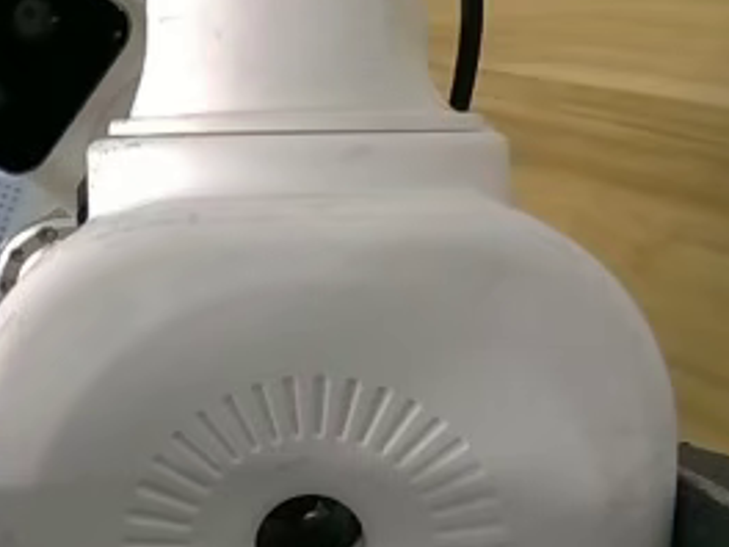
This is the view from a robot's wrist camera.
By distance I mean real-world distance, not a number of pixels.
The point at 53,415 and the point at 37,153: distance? 179 mm
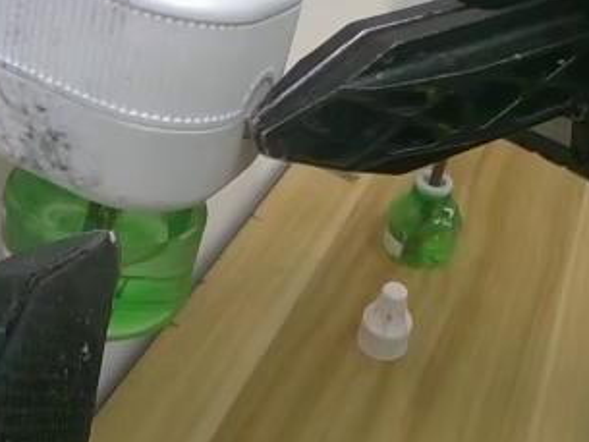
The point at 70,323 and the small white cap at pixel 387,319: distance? 304 mm
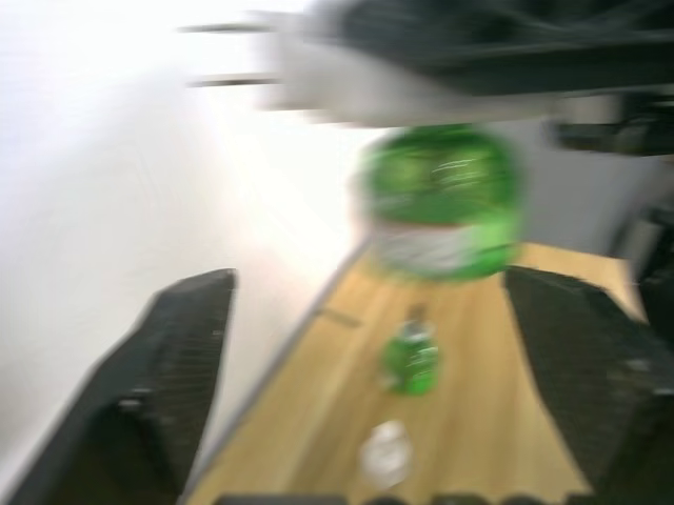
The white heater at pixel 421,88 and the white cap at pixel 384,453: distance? 248 mm
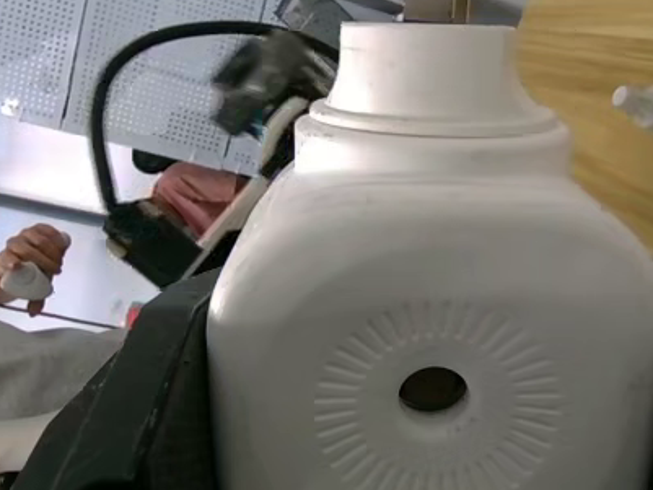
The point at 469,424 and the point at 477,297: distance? 17 mm
